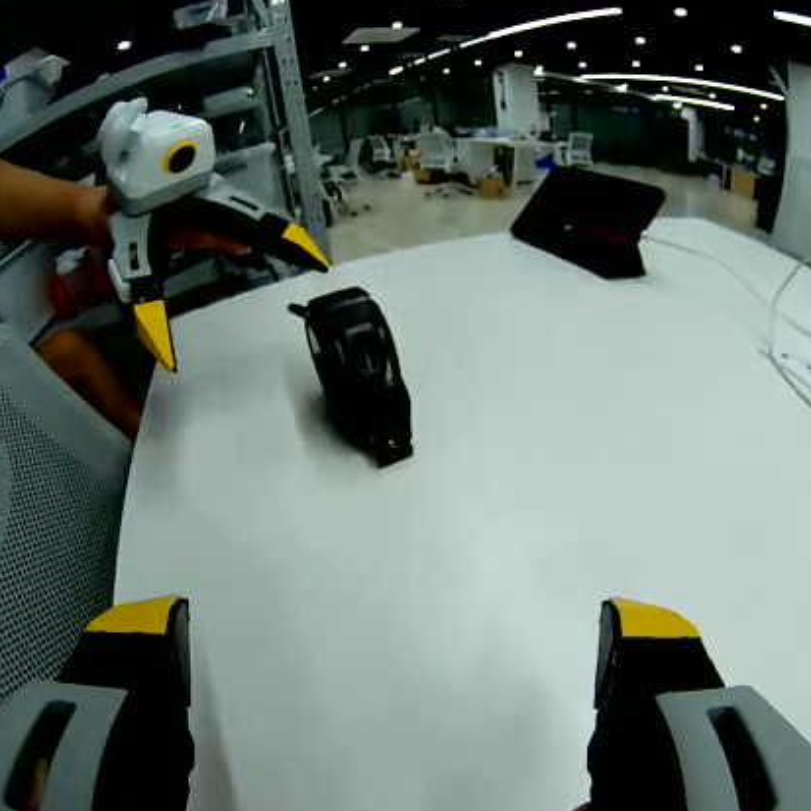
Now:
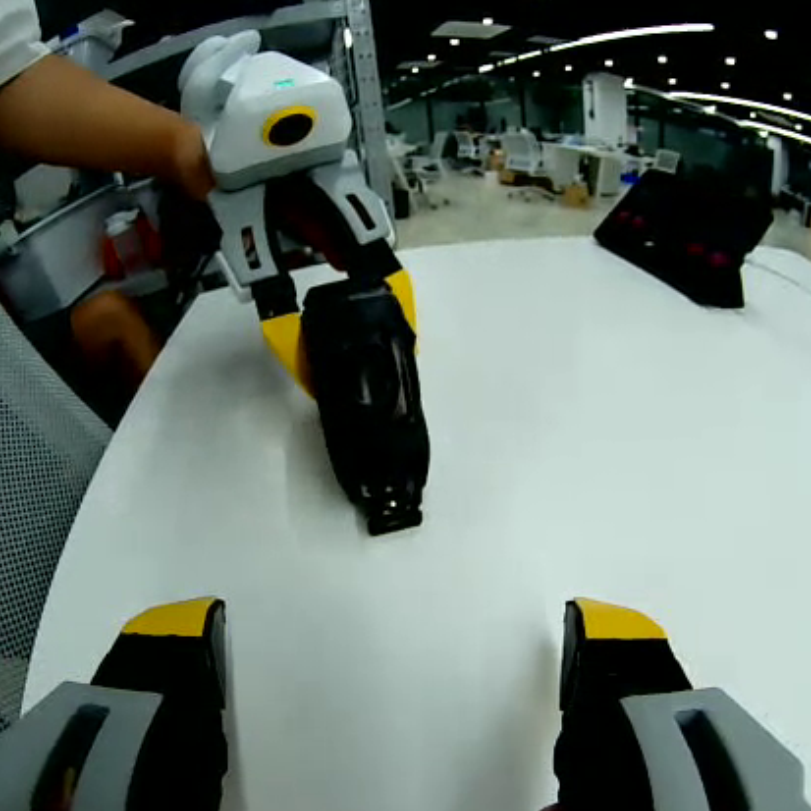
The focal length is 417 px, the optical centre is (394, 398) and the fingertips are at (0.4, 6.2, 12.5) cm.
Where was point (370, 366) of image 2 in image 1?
[366, 346]
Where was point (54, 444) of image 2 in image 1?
[84, 456]
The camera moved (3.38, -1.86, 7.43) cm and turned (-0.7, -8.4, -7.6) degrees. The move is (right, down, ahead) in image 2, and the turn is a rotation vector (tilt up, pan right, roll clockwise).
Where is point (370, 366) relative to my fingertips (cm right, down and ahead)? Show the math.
Match in image 1: (366, 346)
Lens distortion: small
Without the rotation = (366, 346) rotated by (0.7, 8.4, 7.6) degrees = (435, 342)
Disparity in x = 435 - 370 = 65 px
Pixels from centre = 435 - 394 = 41 px
Depth = (focal length * move right - pixels from centre * move ahead) / disparity = (417 * 3.38 - 41 * 7.43) / 65 = (1409.46 - 304.63) / 65 = 1104.83 / 65 = 17.0 cm
Right of the camera = (x - centre x) * depth / focal length = (370 - 394) * 17.0 / 417 = -1.0 cm
Down from the camera = (y - centre y) * depth / focal length = (366 - 398) * 17.0 / 417 = -1.3 cm
Offset = (right, down, depth) - fingertips = (-1.0, -1.3, 17.0) - (0.4, 6.2, 12.5) = (-1.4, -7.5, 4.5) cm
Between the fingers? no
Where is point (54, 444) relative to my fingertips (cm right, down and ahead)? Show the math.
Match in image 1: (84, 456)
Lens distortion: too large to triangulate
Estimated depth ~ 22.3 cm
Right of the camera ~ -24.3 cm
Down from the camera ~ 3.3 cm
Offset = (right, down, depth) - fingertips = (-24.3, 3.3, 22.3) - (0.4, 6.2, 12.5) = (-24.7, -2.9, 9.8) cm
Between the fingers? no
